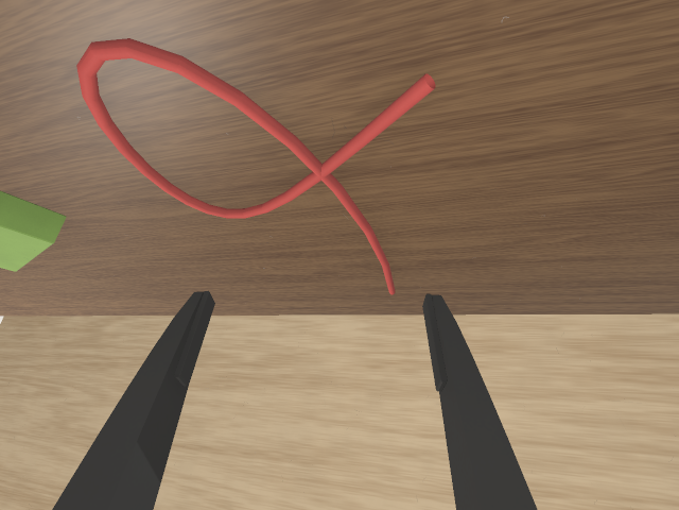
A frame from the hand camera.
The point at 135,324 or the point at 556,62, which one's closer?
The point at 556,62.
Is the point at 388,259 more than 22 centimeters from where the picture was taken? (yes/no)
Yes.
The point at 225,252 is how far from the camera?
Approx. 31.2 centimeters.
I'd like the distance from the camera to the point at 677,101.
Approx. 13.8 centimeters.
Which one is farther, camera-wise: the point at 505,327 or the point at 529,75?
The point at 505,327.
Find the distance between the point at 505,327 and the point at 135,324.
Approx. 89.8 centimeters.
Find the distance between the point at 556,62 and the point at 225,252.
Approx. 27.0 centimeters.
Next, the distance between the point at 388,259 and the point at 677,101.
Approx. 19.8 centimeters.
